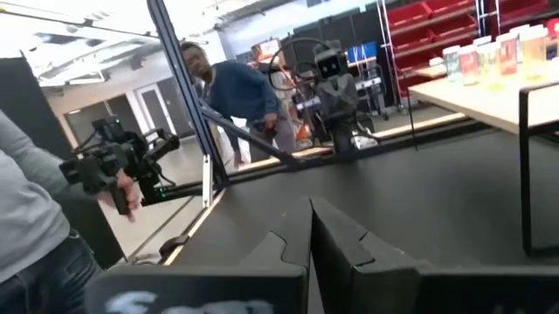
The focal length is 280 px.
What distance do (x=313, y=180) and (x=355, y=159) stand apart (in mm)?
133

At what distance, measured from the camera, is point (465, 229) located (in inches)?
14.12

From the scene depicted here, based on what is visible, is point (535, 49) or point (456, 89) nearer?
point (535, 49)

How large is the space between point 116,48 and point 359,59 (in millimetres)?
3453

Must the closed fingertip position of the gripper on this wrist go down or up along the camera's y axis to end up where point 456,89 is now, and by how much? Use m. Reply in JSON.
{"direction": "up", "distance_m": 0.135}

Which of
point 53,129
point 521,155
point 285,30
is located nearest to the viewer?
point 521,155

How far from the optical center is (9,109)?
1.778 m

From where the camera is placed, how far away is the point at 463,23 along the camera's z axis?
145.46 inches

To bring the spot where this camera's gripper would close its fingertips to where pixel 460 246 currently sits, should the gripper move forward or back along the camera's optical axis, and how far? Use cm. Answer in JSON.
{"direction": "forward", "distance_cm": 22.6}

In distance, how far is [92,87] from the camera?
12.871ft

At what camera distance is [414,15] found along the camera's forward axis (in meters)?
3.764

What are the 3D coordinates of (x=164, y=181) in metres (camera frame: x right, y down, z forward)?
(-0.372, 0.075, 0.901)

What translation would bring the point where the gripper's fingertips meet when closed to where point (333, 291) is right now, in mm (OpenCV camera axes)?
(3, 16, -36)

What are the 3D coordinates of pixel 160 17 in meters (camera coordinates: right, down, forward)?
(-0.297, -0.347, 0.689)

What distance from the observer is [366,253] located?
6.2 cm

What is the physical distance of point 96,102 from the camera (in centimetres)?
395.2

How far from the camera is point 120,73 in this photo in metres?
3.964

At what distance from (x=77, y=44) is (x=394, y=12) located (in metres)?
4.284

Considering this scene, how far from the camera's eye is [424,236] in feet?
1.216

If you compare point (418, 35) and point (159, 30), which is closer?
point (159, 30)

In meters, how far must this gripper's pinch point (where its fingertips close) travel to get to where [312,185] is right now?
0.535

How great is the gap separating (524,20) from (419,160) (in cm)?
444.4

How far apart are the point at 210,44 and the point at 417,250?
4783 mm

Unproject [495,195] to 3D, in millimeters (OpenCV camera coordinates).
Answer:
(314, 55, 408)

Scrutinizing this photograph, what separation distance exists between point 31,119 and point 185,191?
1.785 meters

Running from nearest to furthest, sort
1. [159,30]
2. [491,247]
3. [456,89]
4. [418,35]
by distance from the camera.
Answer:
[491,247] < [456,89] < [159,30] < [418,35]

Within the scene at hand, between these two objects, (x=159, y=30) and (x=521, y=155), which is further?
(x=159, y=30)
